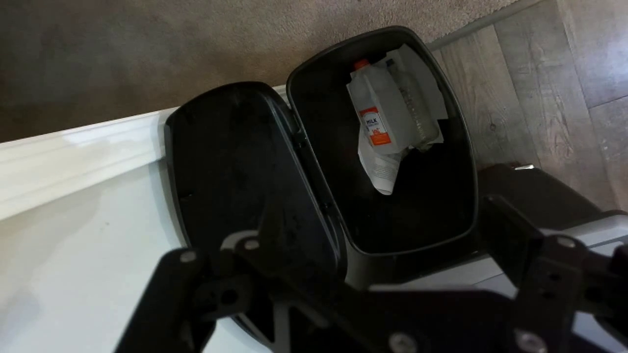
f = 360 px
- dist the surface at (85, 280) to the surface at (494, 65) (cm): 112
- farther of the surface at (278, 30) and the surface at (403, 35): surface at (278, 30)
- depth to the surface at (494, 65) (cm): 106
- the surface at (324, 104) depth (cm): 80
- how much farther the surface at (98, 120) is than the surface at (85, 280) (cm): 114
